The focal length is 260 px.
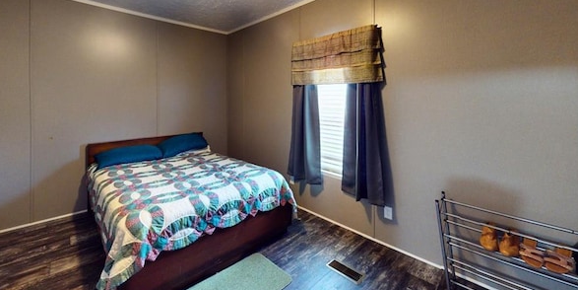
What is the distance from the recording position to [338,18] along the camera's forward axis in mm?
2779

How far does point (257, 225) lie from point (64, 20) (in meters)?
3.22

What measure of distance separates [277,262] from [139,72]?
307cm

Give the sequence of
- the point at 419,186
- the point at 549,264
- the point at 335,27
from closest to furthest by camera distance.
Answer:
the point at 549,264, the point at 419,186, the point at 335,27

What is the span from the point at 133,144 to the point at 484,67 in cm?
398

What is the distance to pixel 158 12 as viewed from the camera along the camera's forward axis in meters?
3.44

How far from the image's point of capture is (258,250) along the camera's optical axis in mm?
2538

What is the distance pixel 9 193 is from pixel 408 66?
169 inches

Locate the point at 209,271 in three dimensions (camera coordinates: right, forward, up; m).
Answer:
(-0.67, 2.18, -1.05)

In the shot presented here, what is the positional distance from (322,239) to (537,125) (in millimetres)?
1976

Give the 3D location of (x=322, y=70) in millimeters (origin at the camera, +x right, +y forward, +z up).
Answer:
(371, 2903, 830)

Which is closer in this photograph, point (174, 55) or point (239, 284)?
point (239, 284)

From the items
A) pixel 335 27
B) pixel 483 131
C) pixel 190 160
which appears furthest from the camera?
pixel 190 160

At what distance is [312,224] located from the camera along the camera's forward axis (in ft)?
10.1

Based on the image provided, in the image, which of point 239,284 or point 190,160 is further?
point 190,160

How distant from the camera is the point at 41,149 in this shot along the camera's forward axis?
2928 millimetres

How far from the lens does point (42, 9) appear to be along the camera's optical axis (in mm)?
2804

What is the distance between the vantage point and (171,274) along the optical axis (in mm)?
1931

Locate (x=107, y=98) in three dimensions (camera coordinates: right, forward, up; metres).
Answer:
(-2.35, 3.32, 0.61)

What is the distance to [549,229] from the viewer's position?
1771 mm

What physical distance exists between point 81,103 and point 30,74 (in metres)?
0.52

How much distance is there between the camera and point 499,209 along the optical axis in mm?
1941

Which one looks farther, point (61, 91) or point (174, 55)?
point (174, 55)
